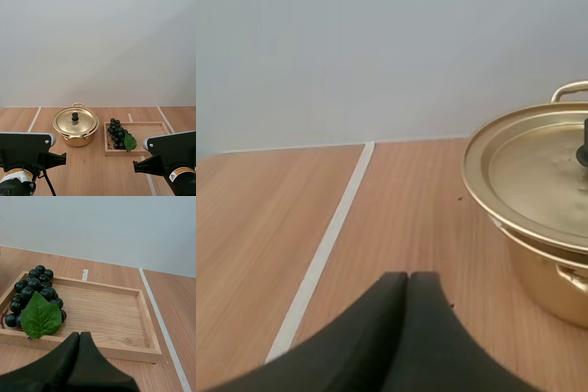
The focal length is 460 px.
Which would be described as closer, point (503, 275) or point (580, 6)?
point (503, 275)

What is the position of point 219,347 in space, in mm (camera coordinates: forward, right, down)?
(300, -105, 93)

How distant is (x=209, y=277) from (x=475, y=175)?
0.219 metres

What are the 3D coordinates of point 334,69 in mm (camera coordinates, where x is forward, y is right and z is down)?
(465, -56, -127)

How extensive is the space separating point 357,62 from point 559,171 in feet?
0.863

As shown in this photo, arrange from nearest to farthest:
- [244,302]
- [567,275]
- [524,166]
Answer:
[567,275], [524,166], [244,302]

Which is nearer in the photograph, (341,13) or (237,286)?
(237,286)

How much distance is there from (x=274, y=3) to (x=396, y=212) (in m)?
0.227

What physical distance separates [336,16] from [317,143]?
145 millimetres

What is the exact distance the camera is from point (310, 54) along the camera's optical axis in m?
0.459

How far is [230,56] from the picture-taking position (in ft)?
1.559

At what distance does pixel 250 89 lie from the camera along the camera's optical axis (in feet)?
1.622

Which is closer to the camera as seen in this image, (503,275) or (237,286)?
(503,275)

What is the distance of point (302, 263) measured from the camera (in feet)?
1.163

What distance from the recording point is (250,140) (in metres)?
0.535

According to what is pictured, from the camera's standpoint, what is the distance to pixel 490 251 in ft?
1.065

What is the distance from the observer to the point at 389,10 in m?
0.418

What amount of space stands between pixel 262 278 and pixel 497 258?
17.2 centimetres

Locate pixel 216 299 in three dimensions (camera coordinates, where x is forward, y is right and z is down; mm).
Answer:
(339, -121, 72)

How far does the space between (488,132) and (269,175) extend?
10.24 inches

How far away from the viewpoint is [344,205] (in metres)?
0.411

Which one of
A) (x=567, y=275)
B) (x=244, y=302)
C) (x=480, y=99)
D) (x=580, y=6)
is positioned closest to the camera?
(x=567, y=275)

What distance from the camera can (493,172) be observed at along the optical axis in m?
0.276
